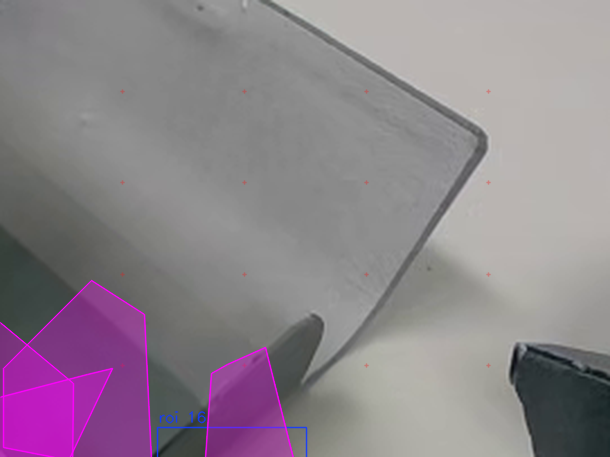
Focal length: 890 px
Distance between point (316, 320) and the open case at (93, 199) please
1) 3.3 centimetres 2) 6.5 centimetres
2
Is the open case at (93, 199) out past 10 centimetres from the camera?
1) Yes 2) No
1
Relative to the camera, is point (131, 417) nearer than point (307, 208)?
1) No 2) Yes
2
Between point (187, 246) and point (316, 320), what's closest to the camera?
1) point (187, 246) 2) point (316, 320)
2
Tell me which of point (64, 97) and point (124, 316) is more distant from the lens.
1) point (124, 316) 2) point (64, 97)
2
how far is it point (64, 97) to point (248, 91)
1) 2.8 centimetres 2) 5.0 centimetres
2
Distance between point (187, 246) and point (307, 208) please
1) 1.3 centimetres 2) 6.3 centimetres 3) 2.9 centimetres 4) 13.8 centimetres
3
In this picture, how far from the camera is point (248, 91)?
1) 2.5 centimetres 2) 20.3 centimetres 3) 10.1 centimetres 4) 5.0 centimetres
2
